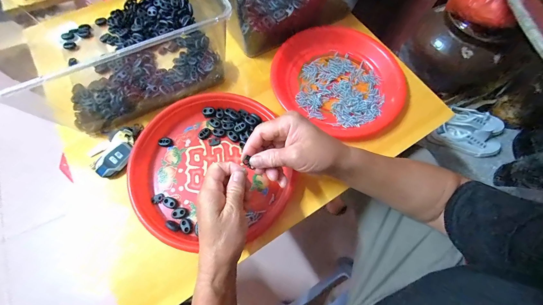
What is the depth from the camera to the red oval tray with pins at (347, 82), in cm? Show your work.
Edge pixels: (270, 82), (406, 82)
Physical size parallel to the image plane ~ 24.5 cm
Size in pixels = 406 - 270 = 136 px
Focal length ~ 240 px
Distance = focal length * physical size / size in pixels = 240 * 24.5 / 136 = 43.2 cm
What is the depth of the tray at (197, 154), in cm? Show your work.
Edge pixels: (126, 172), (293, 172)
Physical size parallel to the image plane ~ 25.2 cm
Size in pixels = 293 - 126 = 167 px
Distance = focal length * physical size / size in pixels = 240 * 25.2 / 167 = 36.2 cm
